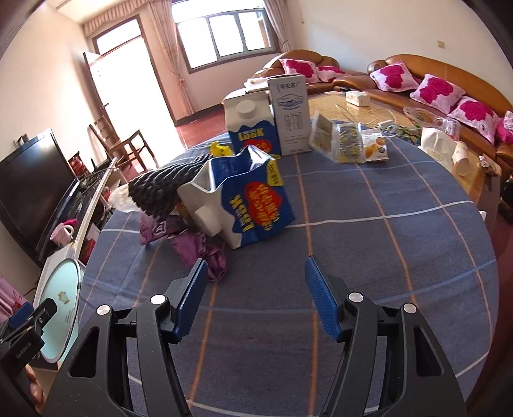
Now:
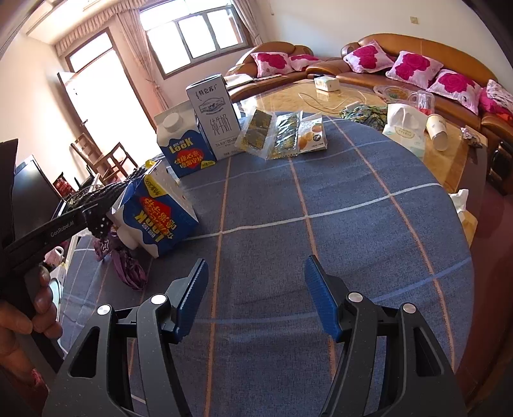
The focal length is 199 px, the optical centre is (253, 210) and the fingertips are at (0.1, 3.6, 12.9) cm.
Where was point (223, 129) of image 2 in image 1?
[295, 126]
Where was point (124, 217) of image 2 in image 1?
[222, 199]
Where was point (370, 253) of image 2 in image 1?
[436, 248]
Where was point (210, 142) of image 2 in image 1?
[280, 136]
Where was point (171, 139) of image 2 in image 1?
[242, 125]
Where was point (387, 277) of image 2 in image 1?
[448, 267]
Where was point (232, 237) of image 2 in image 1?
[322, 228]
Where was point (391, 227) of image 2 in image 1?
[446, 230]
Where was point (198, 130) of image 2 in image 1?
[273, 122]
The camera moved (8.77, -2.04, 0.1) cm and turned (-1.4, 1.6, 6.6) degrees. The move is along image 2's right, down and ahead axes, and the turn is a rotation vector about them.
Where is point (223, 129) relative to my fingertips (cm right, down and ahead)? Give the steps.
Same point in image 1: (295, 126)
Lens distortion: too large to triangulate
Estimated depth ≈ 28.1 cm
Right of the camera ≈ -4.5 cm
Down from the camera ≈ -12.3 cm
From the fingertips = (right, down, depth) − fingertips = (-4.5, -12.3, 28.1) − (0.1, 3.6, 12.9) = (-4.6, -15.9, 15.2) cm
If I closed now, would that point be between the fingertips? no
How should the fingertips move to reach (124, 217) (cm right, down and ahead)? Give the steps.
Same point in image 1: (222, 199)
Lens distortion: too large to triangulate
Estimated depth ≈ 16.4 cm
Right of the camera ≈ -12.6 cm
Down from the camera ≈ 0.7 cm
From the fingertips = (right, down, depth) − fingertips = (-12.6, 0.7, 16.4) − (0.1, 3.6, 12.9) = (-12.7, -2.9, 3.5) cm
If I closed now, would that point be between the fingertips? no
